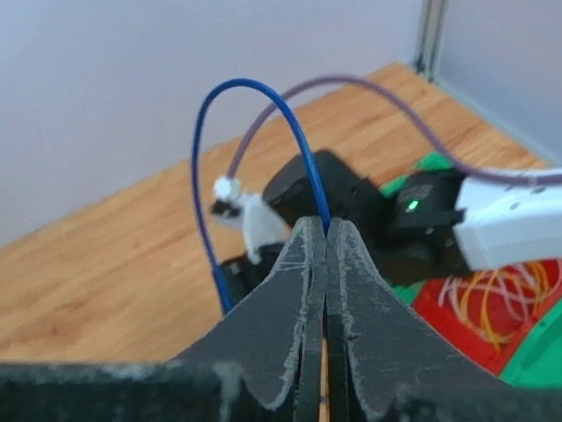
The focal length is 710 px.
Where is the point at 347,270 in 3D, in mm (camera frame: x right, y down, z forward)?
(11, 9, 112)

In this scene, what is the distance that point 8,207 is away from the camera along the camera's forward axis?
2.835ft

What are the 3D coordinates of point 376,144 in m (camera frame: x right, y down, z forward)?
(0.142, -0.099, 1.032)

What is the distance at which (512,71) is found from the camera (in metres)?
1.070

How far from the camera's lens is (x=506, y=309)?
81.3 cm

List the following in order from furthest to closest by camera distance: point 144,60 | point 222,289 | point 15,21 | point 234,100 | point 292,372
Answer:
1. point 234,100
2. point 144,60
3. point 15,21
4. point 222,289
5. point 292,372

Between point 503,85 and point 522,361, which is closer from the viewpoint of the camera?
point 522,361

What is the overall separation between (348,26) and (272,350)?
1.010 m

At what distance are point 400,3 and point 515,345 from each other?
590mm

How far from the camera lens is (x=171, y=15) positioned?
0.836m

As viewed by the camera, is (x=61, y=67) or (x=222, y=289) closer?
(x=222, y=289)

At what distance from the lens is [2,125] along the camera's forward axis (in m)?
0.790

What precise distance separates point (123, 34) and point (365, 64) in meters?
0.452

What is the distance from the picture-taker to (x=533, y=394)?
0.109 ft

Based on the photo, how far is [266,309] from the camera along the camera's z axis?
0.318ft

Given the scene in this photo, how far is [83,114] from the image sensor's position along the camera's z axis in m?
0.846

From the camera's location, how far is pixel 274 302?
10.0 cm

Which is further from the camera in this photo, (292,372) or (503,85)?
(503,85)

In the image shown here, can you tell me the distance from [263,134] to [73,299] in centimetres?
36.3

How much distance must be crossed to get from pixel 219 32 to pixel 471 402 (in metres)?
0.900

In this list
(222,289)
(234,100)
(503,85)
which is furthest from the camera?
(503,85)

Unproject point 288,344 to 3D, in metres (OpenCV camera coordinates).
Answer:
(0.001, 0.015, 0.084)

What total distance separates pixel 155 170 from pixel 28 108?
0.730ft
